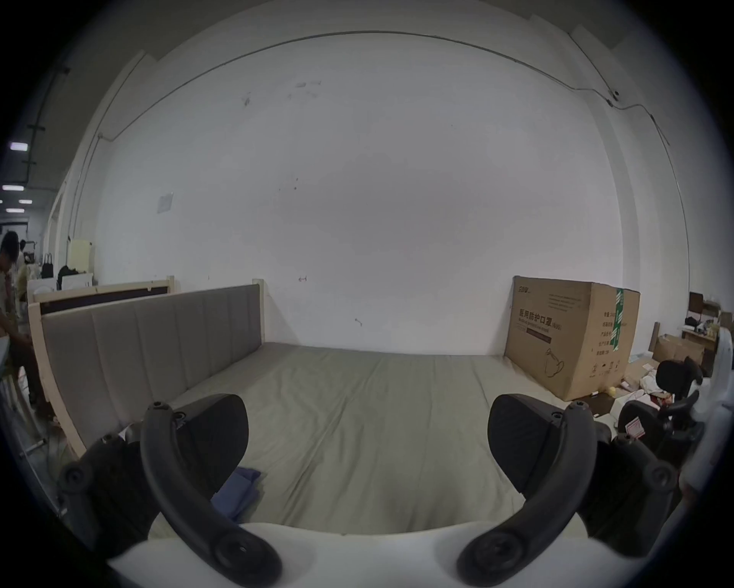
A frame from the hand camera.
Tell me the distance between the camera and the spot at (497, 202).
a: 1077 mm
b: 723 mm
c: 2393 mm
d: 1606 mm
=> a
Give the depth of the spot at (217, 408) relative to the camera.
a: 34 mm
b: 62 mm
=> b
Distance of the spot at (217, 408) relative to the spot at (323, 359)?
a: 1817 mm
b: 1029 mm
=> b
